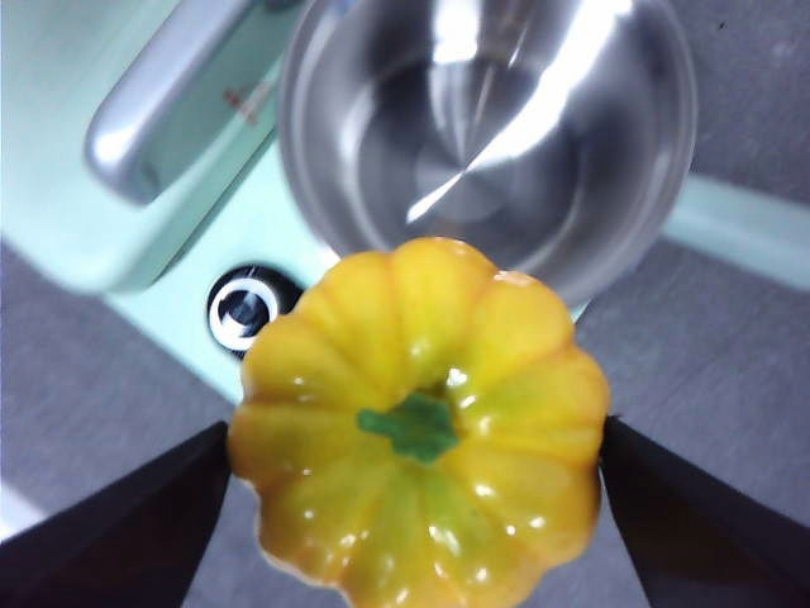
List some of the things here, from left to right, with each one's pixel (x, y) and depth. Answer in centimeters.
- mint green toy stove: [142, 167]; 24.5 cm
- stainless steel pot: [552, 138]; 26.4 cm

